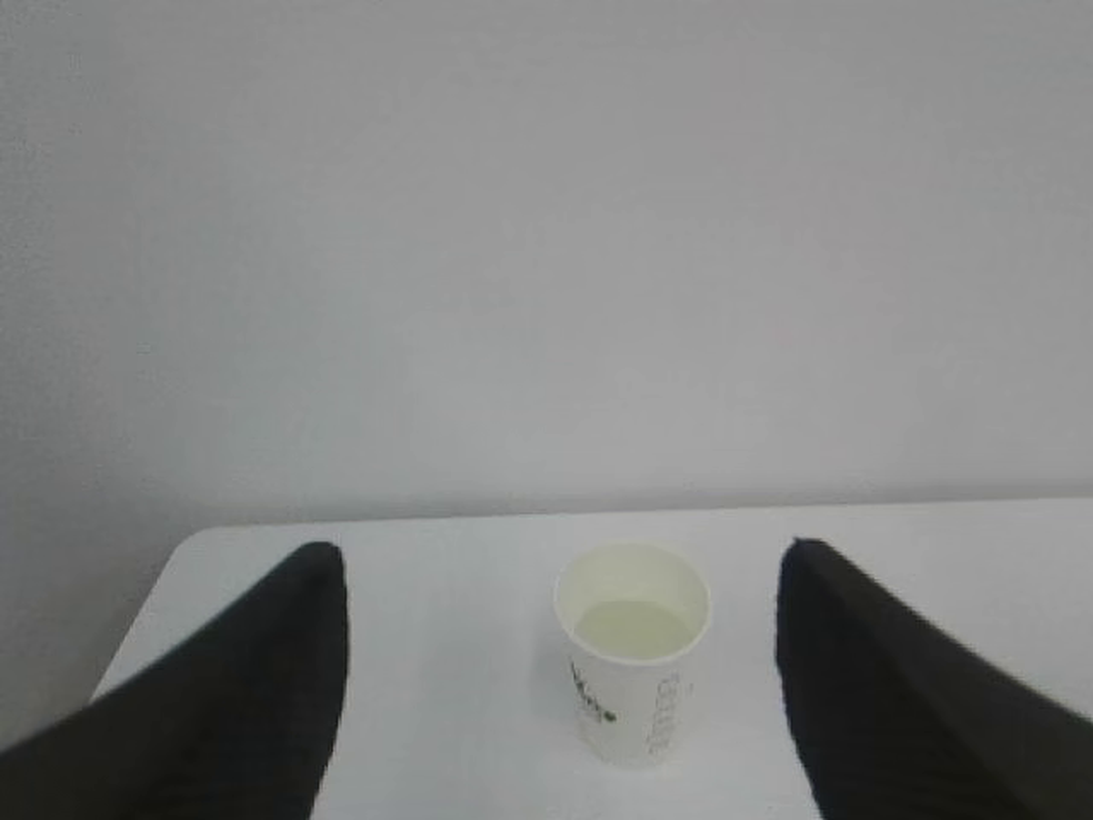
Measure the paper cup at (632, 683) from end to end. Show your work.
Physical span ≈ 12.6 cm
Opposite edges: (632, 544), (632, 766)
Span in the image = 766 - 544 = 222 px
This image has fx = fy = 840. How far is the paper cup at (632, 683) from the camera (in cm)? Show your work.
Depth = focal length · physical span / span in the image = 840 · 12.6 / 222 = 47.7 cm
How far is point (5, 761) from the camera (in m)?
0.069
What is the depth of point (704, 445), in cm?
66.2
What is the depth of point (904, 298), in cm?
58.2
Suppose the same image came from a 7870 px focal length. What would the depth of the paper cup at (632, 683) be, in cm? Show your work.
Depth = focal length · physical span / span in the image = 7870 · 12.6 / 222 = 446.7 cm
